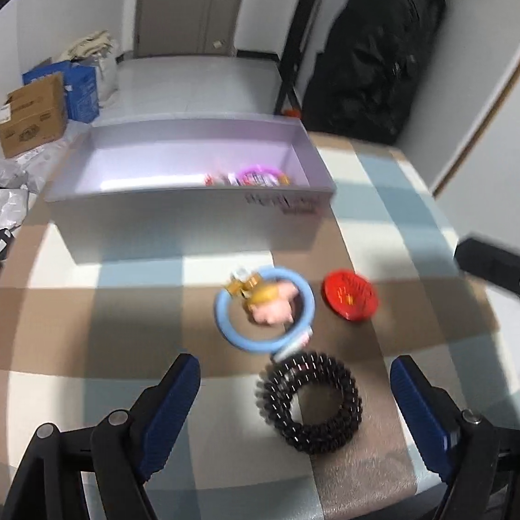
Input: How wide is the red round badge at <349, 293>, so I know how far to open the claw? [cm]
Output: 4.1 cm
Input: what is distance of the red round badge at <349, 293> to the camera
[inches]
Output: 7.7 in
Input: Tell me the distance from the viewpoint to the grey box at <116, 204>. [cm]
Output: 13.2 cm
